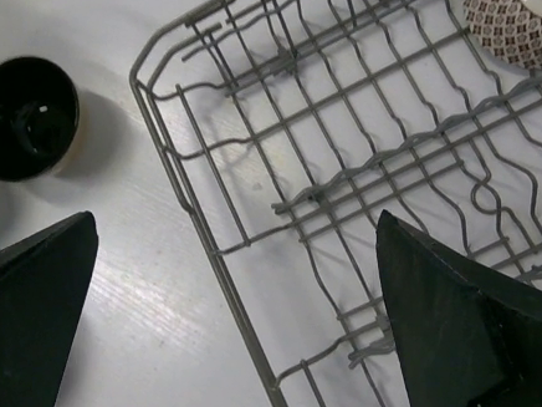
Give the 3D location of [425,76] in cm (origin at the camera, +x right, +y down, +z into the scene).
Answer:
(13.4, -11.0, 42.1)

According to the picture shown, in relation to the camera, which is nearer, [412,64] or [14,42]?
[412,64]

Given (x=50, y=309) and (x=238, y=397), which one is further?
(x=238, y=397)

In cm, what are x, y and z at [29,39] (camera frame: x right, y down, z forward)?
(-25.1, -17.0, 48.2)

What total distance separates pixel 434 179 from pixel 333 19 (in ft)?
0.56

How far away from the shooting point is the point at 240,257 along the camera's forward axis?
432 mm

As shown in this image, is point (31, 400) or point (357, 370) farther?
point (357, 370)

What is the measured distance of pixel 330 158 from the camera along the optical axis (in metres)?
0.43

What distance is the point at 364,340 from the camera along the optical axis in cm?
40.7

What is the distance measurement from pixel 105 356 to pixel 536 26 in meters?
0.45

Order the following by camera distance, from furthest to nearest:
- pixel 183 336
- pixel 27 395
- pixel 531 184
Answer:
pixel 183 336
pixel 531 184
pixel 27 395

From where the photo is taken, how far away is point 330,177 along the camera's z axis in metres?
0.42

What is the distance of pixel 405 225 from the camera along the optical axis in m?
0.13

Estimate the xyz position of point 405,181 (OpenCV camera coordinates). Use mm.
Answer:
(113, -19, 415)

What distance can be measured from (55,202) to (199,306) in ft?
0.57

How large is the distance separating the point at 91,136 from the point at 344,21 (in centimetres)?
26.2

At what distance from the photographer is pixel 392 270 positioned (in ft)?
0.45

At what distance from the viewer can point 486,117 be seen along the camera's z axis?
0.41 m

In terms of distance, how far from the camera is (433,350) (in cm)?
10.7

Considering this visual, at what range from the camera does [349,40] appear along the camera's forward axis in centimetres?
42.6

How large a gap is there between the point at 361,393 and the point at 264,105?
0.837 ft

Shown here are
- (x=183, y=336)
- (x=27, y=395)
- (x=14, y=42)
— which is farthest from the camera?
(x=14, y=42)

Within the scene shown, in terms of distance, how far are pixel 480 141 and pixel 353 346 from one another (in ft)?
0.65
